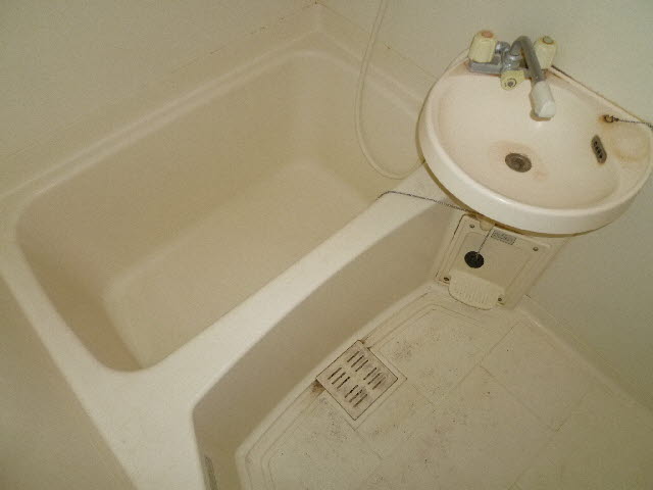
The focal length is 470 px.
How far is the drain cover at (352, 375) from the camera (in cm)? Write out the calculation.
Edges: (334, 399), (378, 358)
Actual span ≈ 16.7 cm
Span in pixels = sqrt((378 - 334)^2 + (399 - 358)^2) = 60 px
Depth = focal length * actual span / span in pixels = 470 * 16.7 / 60 = 130.8 cm
